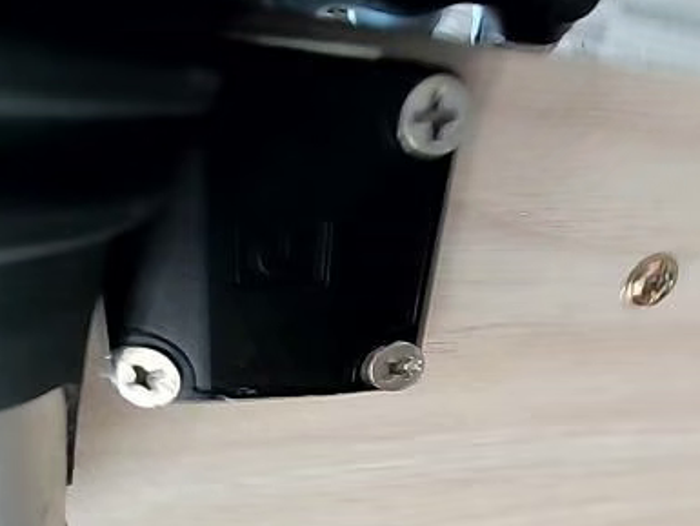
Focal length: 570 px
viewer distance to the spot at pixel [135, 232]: 3 inches.
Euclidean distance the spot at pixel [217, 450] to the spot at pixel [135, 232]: 2 inches.
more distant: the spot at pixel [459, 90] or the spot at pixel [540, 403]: The spot at pixel [540, 403].
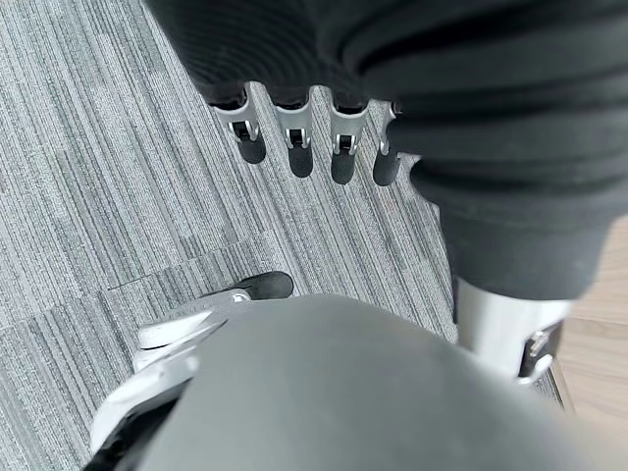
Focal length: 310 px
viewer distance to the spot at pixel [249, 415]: 3 inches.
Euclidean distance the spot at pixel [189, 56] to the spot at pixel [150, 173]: 23 inches.
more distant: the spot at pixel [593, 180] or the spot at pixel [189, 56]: The spot at pixel [189, 56].
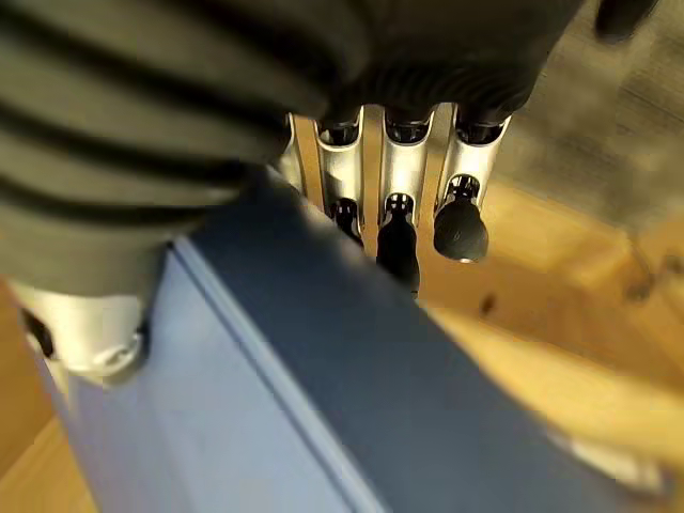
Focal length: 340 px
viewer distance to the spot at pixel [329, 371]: 3 inches.
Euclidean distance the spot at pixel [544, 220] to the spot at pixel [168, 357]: 30 inches.
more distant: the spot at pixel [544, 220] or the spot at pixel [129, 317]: The spot at pixel [544, 220].
